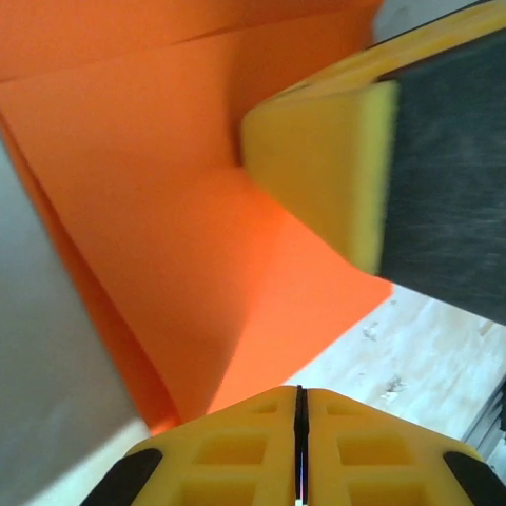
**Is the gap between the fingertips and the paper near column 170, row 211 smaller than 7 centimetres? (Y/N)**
Y.

